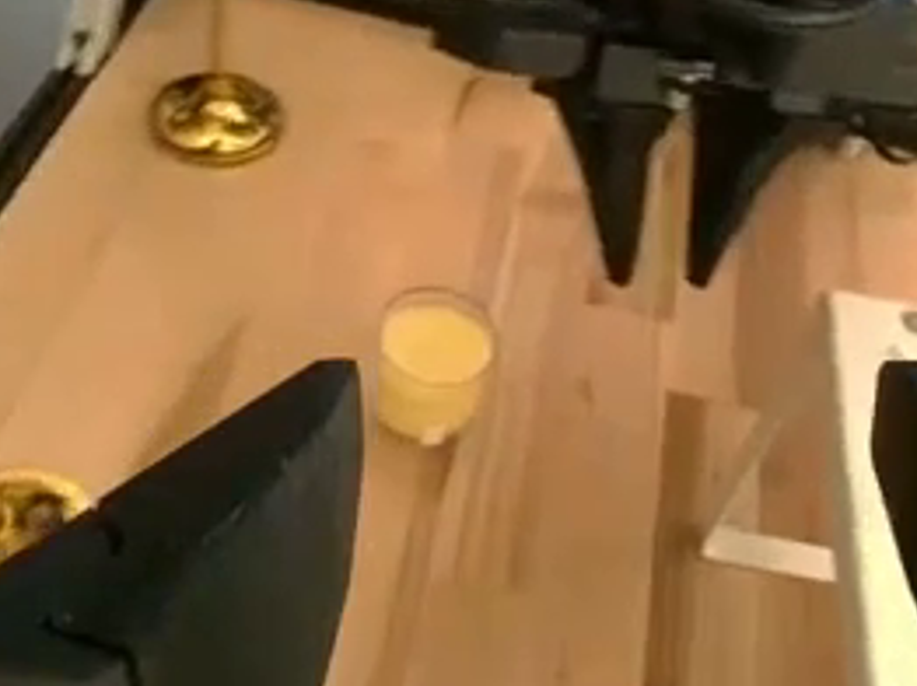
### need width of the cup
In millimetres, please.
~43mm

### How long is the cup please? In millimetres, please.
~64mm

### In the actual world, the cup @ (x=435, y=334) is how far from the brass candlestick @ (x=218, y=117)? In millimetres, please.
~186mm

